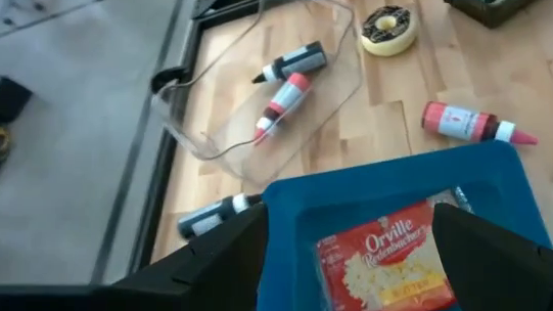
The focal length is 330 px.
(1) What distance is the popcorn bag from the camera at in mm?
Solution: It's about 327 millimeters away.
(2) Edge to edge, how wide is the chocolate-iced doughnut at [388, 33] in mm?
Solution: My estimate is 77 millimeters.
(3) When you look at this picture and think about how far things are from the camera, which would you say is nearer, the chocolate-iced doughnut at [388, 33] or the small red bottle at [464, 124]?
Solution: The small red bottle is closer to the camera.
